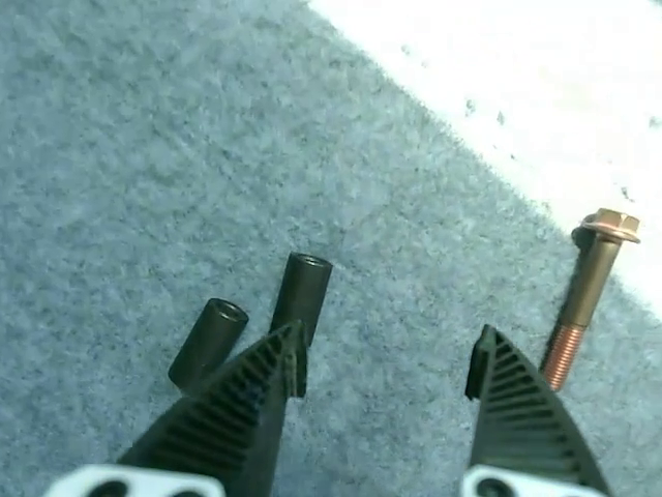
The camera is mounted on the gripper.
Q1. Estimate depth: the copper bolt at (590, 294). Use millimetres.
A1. Its depth is about 179 mm.

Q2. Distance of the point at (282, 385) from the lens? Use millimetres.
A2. Roughly 112 mm from the viewpoint.

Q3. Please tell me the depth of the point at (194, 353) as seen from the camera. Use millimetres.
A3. The point at (194, 353) sits about 180 mm away.

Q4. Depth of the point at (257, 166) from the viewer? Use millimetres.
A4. Its depth is about 188 mm.

